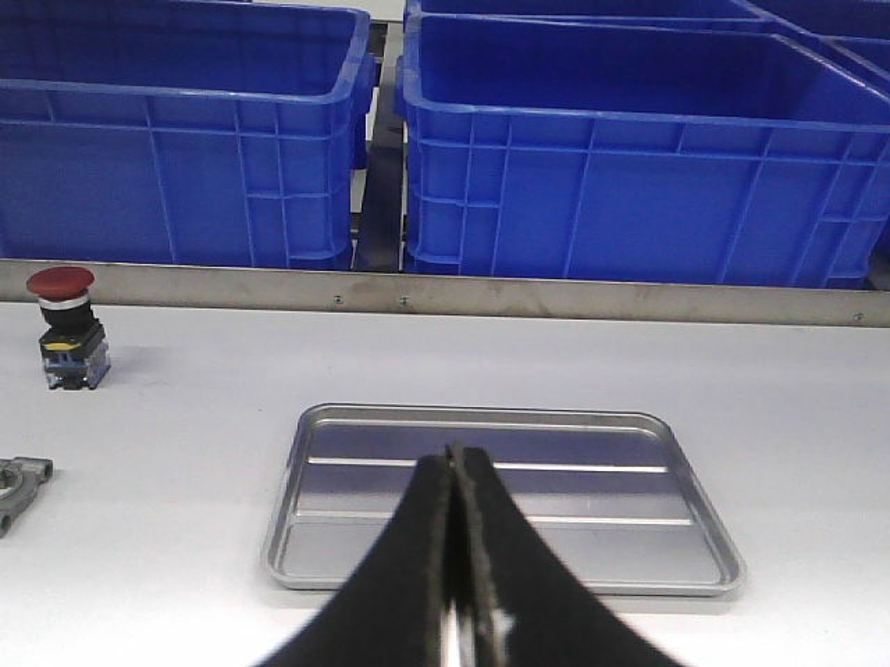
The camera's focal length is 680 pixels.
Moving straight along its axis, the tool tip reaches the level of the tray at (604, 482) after 10 inches.
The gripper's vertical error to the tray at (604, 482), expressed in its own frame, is 6 inches down.
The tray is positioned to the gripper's right.
